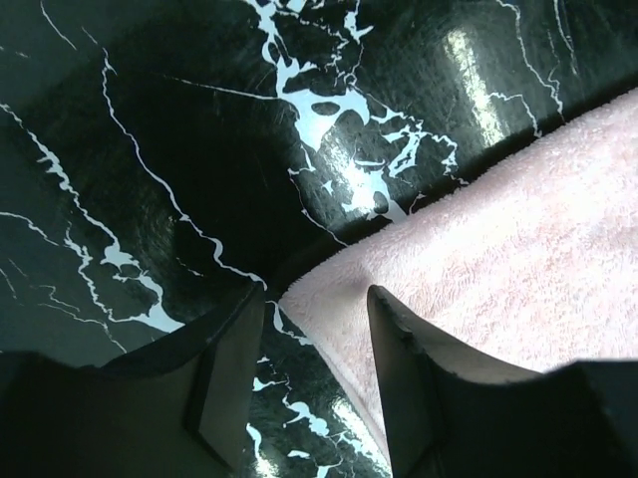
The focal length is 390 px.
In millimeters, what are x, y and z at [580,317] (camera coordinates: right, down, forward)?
(129, 37, 190)

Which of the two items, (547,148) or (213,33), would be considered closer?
(213,33)

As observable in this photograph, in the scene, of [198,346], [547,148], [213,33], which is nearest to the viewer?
[198,346]

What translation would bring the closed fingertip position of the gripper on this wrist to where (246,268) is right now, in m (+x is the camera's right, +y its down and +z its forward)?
(-0.027, -0.009, 0.006)

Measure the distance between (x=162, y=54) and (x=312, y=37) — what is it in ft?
0.161

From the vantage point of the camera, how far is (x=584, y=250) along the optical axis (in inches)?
6.86

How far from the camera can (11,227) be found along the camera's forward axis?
0.132 m

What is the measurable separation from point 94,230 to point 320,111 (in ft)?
0.301

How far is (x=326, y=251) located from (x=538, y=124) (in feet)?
0.335

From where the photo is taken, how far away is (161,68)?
0.124 m

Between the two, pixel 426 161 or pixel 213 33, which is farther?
pixel 426 161

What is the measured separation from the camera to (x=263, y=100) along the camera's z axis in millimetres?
134

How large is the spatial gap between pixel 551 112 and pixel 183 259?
0.523 feet

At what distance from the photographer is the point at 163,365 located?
67 mm

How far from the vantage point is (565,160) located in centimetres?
15.4

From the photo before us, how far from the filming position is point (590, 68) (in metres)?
0.155

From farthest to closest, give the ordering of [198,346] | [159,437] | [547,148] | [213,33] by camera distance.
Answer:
[547,148] > [213,33] > [198,346] > [159,437]

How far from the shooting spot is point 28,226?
5.23 inches

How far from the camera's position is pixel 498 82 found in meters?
0.149

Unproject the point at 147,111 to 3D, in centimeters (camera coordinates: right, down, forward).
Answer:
(-5.8, -4.4, 12.8)

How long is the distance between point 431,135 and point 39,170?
140 mm

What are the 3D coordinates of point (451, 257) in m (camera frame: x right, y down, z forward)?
(0.055, 0.006, 0.165)

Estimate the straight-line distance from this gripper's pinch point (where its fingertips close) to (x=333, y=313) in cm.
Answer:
1.7

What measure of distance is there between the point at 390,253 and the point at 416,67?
0.234 feet

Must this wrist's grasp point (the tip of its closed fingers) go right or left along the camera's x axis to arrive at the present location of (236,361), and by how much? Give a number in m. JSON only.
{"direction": "left", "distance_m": 0.020}

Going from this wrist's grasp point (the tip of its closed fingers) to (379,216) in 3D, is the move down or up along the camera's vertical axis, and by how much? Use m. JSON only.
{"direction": "up", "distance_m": 0.030}

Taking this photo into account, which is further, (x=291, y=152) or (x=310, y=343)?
(x=310, y=343)
